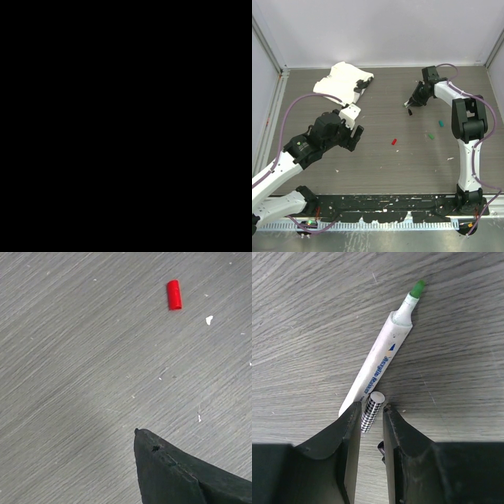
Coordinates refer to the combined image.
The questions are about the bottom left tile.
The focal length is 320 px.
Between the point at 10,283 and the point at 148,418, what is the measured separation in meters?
0.22

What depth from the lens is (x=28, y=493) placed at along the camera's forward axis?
31.8 cm

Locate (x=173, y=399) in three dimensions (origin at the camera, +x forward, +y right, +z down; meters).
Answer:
(0.348, 0.048, 0.023)

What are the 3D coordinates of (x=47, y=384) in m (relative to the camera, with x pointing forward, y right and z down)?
(0.337, -0.085, 0.007)

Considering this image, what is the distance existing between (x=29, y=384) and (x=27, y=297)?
0.10m

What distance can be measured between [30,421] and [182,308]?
0.21m

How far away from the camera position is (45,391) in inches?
13.20

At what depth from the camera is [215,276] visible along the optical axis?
1.221 ft

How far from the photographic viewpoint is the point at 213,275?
1.221 ft

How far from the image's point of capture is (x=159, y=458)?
0.366 feet

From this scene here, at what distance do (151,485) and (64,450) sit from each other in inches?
8.79

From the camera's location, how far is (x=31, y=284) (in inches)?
13.79

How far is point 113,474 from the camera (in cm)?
33.1

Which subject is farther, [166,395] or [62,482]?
[166,395]

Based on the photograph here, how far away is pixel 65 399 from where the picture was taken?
0.34 m

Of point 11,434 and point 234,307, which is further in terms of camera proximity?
point 234,307

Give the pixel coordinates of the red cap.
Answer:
(173, 294)

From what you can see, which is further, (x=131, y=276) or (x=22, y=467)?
(x=131, y=276)
